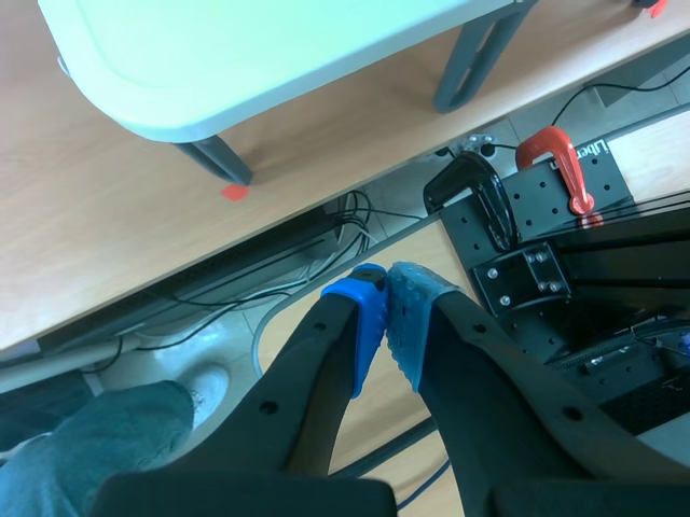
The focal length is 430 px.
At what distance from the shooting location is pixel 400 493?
1.459 ft

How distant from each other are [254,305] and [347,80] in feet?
2.594

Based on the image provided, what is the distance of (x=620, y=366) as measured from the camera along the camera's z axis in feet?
1.372

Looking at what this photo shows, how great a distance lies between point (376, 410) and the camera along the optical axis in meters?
0.444

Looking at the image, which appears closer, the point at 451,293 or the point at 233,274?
the point at 451,293

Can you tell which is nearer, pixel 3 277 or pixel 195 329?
pixel 3 277

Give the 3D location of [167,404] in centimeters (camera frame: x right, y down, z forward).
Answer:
(-41.2, 31.3, 96.1)

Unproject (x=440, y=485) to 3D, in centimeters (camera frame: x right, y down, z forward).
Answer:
(9.8, 23.2, 44.8)

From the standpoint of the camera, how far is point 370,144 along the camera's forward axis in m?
0.459

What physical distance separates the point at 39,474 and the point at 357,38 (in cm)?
75.2

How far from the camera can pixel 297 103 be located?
0.460m

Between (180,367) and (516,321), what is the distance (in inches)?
38.26

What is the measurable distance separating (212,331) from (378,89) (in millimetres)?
873

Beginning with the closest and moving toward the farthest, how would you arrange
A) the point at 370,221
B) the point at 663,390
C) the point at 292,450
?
1. the point at 292,450
2. the point at 663,390
3. the point at 370,221

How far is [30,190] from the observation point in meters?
0.455

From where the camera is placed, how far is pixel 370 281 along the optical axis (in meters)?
0.117

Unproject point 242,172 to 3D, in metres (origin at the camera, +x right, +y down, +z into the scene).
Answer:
(-0.102, -0.091, 0.405)

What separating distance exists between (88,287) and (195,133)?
296 mm

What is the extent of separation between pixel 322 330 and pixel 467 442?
0.126ft

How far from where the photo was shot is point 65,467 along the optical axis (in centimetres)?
64.9

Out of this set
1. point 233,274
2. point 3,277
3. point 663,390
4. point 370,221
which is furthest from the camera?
point 370,221

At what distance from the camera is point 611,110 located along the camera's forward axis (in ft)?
3.837

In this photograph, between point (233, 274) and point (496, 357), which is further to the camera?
point (233, 274)
